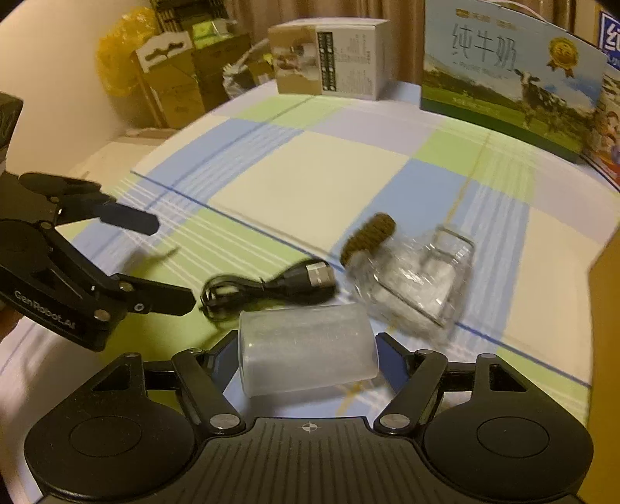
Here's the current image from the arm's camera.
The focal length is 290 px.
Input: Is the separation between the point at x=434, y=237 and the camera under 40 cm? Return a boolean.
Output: true
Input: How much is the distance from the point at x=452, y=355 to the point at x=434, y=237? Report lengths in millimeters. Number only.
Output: 77
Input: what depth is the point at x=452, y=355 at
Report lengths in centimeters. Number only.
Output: 16.1
